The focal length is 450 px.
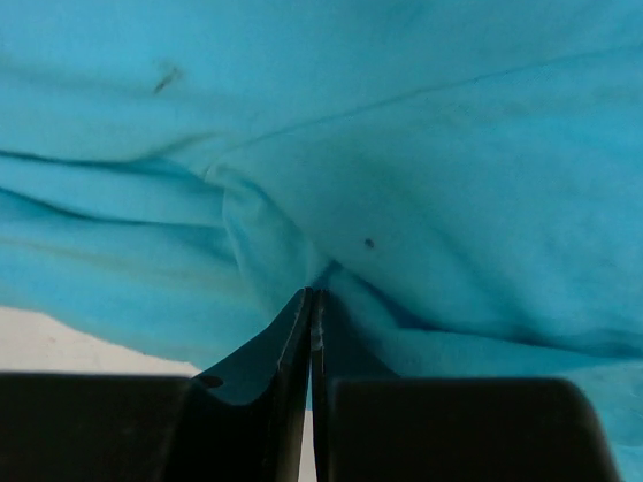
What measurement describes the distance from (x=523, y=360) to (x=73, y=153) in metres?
0.167

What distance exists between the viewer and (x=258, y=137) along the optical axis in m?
0.139

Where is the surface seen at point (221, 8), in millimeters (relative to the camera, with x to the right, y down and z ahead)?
(-29, -68, 134)

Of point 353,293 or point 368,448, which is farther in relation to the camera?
point 353,293

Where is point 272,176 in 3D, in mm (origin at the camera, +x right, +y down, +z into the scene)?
(-15, -20, 141)

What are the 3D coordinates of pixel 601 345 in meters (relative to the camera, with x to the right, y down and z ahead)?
(0.085, 0.032, 0.132)

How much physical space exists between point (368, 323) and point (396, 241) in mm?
30

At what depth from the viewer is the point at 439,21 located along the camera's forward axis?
0.114 metres

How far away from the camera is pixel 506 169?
120 mm

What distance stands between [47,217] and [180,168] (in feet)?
0.203

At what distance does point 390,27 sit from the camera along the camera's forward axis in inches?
4.69

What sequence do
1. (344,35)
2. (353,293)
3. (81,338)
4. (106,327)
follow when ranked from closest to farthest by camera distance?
(344,35) → (353,293) → (106,327) → (81,338)

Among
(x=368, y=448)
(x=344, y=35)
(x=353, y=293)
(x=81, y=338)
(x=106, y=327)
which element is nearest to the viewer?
(x=368, y=448)

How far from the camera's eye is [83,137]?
6.10 inches

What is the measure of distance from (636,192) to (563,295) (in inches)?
1.32

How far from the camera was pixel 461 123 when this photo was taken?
119 mm

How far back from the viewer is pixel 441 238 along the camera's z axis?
13.4cm

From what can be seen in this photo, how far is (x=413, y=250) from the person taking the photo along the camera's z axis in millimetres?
137

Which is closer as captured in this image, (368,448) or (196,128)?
(368,448)

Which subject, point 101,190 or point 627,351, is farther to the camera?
point 101,190

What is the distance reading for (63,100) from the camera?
15.2cm

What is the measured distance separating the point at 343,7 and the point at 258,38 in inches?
1.06

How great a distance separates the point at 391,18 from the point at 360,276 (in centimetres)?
7.6
